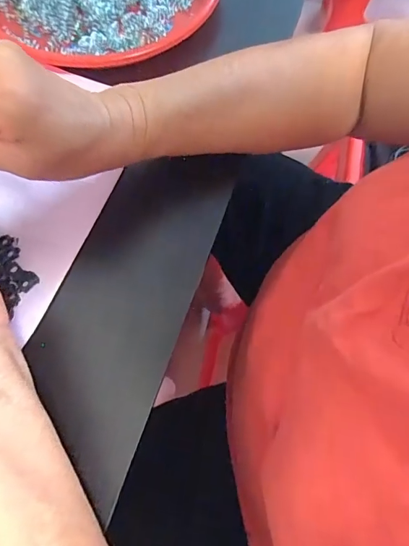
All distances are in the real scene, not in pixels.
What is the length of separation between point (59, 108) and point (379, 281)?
19.2cm

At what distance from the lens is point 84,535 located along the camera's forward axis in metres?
0.22

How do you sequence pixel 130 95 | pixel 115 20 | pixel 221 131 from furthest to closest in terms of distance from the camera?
pixel 115 20
pixel 221 131
pixel 130 95

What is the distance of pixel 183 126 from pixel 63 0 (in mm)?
202

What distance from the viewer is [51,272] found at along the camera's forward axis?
29.9 cm

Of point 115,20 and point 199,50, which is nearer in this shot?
point 115,20

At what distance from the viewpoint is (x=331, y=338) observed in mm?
235

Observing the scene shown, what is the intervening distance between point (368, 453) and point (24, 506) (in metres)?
0.16

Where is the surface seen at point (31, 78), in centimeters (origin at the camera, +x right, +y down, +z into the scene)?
(-8.6, -9.7, 19.1)

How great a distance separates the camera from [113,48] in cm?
34.5

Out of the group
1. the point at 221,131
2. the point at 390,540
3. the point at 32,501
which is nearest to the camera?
the point at 390,540

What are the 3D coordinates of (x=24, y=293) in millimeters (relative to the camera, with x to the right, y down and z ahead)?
(-125, 11, 291)

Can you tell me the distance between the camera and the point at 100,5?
0.35 meters

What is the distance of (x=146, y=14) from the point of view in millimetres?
355

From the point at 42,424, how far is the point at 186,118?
0.20 m

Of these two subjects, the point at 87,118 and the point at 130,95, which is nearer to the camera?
the point at 87,118

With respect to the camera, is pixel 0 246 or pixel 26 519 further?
pixel 0 246

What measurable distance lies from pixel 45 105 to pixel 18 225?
13.7cm

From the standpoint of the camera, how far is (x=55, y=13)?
1.123ft

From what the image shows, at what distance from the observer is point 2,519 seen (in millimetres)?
193

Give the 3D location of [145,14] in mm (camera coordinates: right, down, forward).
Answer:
(-56, -246, 355)

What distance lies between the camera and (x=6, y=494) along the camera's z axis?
0.646 ft

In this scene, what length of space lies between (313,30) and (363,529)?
168.0cm
